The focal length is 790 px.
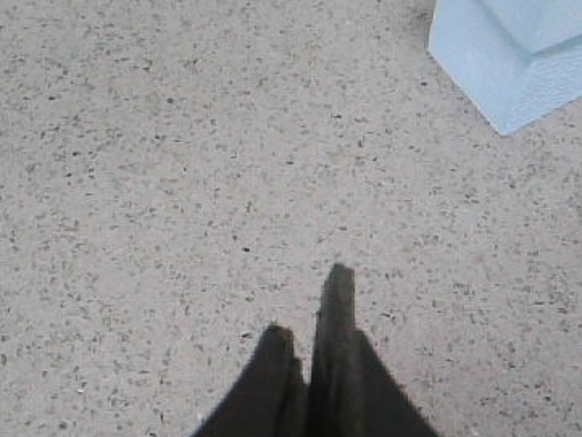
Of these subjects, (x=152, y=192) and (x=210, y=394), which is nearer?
(x=210, y=394)

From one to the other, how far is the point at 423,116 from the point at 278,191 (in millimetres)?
77

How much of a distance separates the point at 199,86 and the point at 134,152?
4.6cm

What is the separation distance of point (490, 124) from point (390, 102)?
4.7 cm

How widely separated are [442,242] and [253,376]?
0.23 meters

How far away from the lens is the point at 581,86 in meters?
0.36

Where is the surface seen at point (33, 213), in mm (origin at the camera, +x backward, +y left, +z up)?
(-338, 108, 2)

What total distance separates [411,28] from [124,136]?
14.9cm

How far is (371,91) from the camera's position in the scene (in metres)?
0.37

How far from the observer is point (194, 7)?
397mm

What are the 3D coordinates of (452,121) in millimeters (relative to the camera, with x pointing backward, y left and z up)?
(-360, -74, 45)

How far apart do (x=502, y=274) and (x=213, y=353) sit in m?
0.12

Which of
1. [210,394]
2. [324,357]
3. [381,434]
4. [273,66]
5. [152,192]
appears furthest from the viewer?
[273,66]

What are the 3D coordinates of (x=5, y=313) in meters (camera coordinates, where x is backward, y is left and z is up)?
(-0.316, 0.111, -0.037)

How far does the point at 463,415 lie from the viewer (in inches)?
11.58

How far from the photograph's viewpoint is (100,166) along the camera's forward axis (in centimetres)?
34.9

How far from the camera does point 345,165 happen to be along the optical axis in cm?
34.9

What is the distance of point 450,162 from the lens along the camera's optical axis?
1.147 feet

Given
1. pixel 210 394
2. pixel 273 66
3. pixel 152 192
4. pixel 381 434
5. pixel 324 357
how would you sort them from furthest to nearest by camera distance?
pixel 273 66 → pixel 152 192 → pixel 210 394 → pixel 324 357 → pixel 381 434

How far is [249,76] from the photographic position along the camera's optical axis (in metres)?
0.37

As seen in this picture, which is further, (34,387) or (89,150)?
(89,150)

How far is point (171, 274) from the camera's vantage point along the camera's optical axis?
1.061 ft

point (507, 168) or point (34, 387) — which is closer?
point (34, 387)
